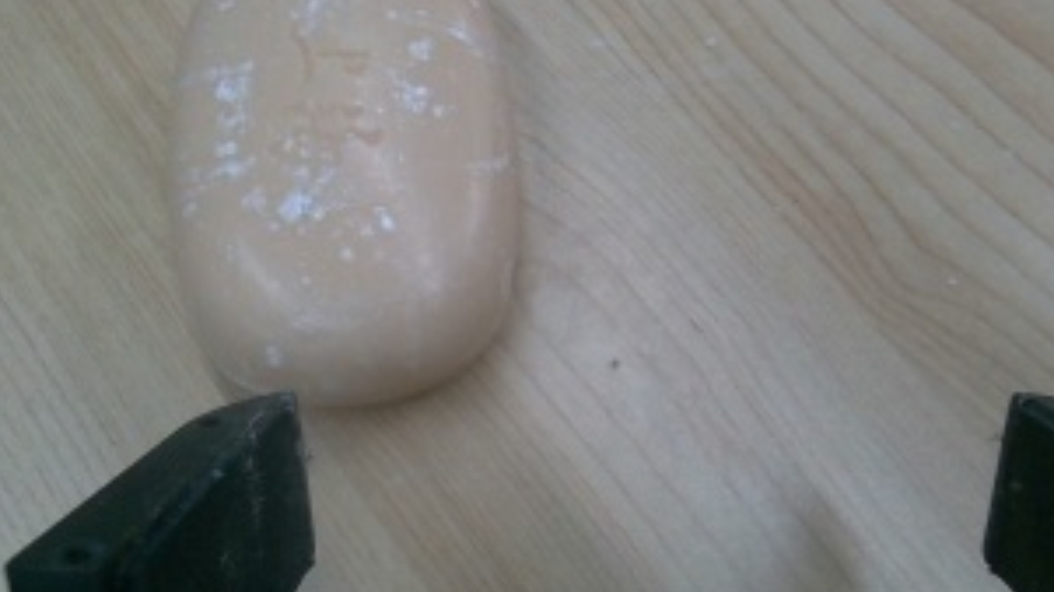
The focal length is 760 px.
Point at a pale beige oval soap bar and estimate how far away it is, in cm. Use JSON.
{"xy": [344, 152], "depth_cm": 11.7}
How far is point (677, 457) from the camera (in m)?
0.13
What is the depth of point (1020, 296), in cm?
14.1
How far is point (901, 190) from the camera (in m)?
0.15
